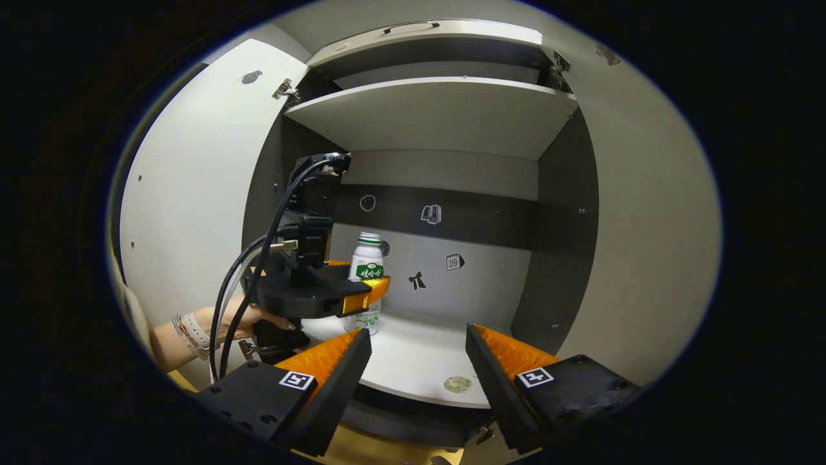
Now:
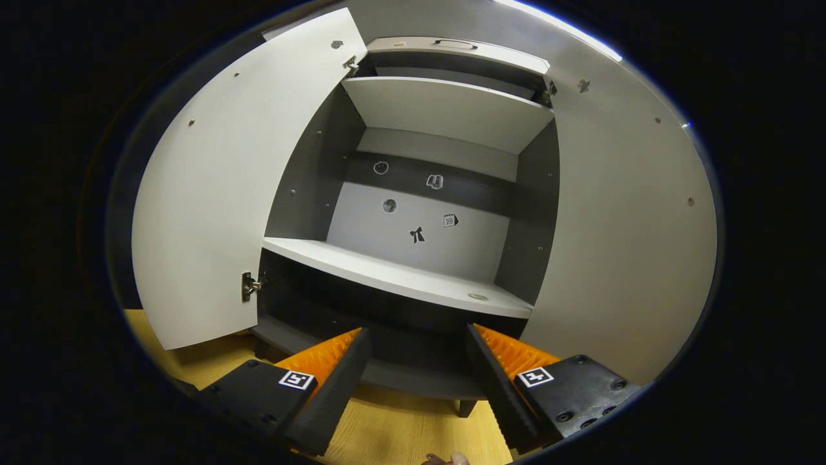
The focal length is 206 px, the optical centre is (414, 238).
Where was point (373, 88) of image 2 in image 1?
[330, 109]
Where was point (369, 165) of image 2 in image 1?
[355, 201]
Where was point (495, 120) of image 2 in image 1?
[494, 120]
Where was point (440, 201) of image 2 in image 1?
[440, 238]
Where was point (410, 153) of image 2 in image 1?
[398, 178]
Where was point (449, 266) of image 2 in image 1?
[457, 315]
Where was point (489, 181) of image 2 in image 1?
[502, 204]
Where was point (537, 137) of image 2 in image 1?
[561, 132]
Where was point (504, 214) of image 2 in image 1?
[523, 247]
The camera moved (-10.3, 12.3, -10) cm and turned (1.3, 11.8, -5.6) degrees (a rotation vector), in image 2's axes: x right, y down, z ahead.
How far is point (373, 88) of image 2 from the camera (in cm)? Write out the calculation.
Match in image 1: (330, 109)
Lens distortion: too large to triangulate
Depth: about 35.9 cm
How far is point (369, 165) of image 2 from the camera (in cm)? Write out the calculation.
Match in image 1: (355, 201)
Lens distortion: too large to triangulate
Depth: about 54.9 cm
